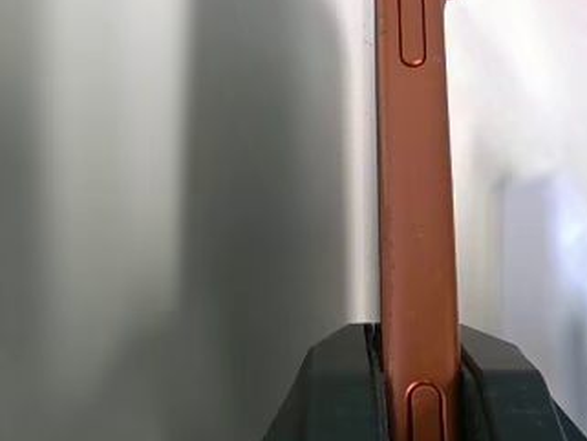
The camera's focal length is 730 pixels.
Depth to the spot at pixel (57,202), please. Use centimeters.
11.1
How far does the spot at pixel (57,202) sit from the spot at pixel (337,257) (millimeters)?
73
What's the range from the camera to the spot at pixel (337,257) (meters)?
0.167
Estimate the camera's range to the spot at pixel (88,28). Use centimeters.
12.4
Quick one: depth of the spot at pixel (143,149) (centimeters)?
12.7
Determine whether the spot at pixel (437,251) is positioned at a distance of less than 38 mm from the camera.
no
